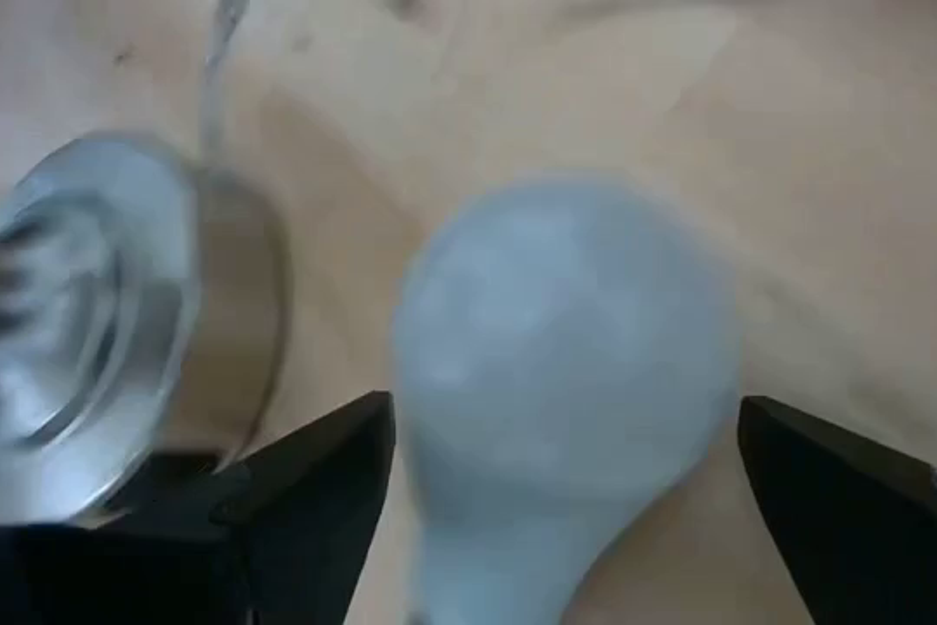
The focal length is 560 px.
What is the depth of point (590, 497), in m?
0.13
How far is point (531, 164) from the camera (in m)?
0.15
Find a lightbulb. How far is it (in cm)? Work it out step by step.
Pixel: (566, 332)
Endpoints: (558, 180), (574, 593)
Apparent span = sqrt((574 - 558)**2 + (593 - 180)**2) = 413 px
Physical span ~ 10.1 cm
Depth = focal length * physical span / apparent span = 560 * 10.1 / 413 = 13.7 cm
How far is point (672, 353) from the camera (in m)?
0.12
